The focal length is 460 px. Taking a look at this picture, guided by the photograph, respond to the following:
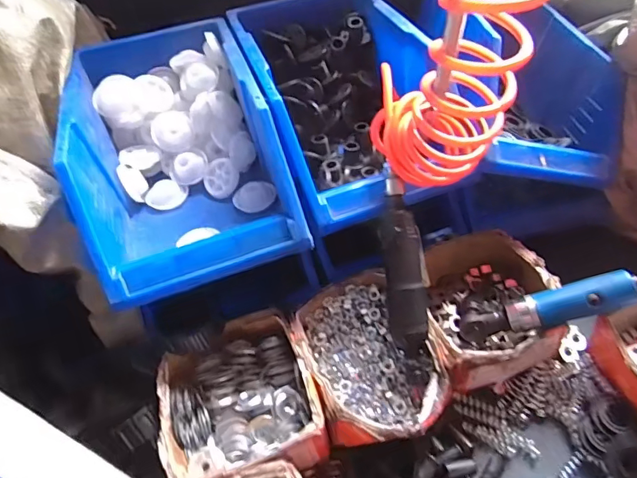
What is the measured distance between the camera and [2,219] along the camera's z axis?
1.400ft

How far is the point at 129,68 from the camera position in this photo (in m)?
0.62

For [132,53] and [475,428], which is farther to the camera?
[132,53]

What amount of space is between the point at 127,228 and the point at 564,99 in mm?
580

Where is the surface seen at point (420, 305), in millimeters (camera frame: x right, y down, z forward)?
(106, 69, 466)

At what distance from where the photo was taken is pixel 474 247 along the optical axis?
1.853 ft

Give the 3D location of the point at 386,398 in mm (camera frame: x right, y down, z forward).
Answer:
(71, 166, 475)

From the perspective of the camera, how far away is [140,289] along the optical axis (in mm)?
453

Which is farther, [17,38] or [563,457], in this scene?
[17,38]

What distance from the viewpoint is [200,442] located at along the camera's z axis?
1.554ft

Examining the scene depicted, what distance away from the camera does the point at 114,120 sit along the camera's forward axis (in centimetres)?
60.1

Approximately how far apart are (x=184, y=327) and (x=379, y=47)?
1.410ft

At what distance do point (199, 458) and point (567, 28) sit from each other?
687 mm

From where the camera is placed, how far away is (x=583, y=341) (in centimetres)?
49.8

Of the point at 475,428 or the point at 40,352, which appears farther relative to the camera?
the point at 40,352

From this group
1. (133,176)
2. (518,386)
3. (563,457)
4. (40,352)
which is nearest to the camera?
(563,457)

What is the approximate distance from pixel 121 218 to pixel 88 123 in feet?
0.35

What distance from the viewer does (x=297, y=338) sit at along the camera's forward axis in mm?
494

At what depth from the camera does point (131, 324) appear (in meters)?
0.52

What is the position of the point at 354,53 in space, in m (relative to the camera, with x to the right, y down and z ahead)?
(0.051, -0.256, 0.635)

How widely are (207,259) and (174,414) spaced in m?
0.16

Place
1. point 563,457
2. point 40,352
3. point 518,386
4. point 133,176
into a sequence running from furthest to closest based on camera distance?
point 133,176 > point 40,352 > point 518,386 > point 563,457

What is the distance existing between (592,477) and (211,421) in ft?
1.24
